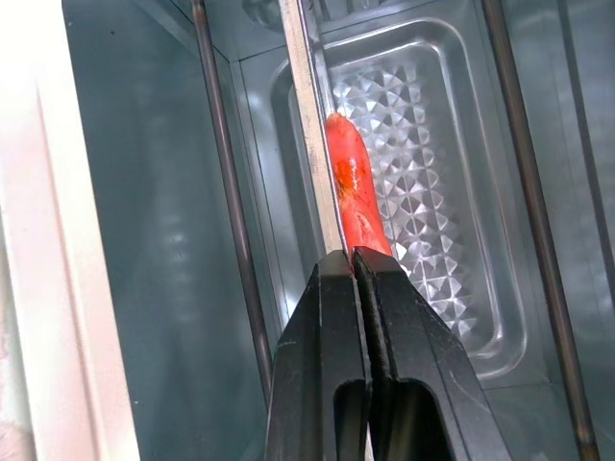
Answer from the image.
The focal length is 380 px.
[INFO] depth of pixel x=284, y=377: 6.1 centimetres
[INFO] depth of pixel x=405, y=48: 31.1 centimetres
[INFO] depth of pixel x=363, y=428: 6.1 centimetres
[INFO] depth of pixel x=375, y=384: 6.1 centimetres
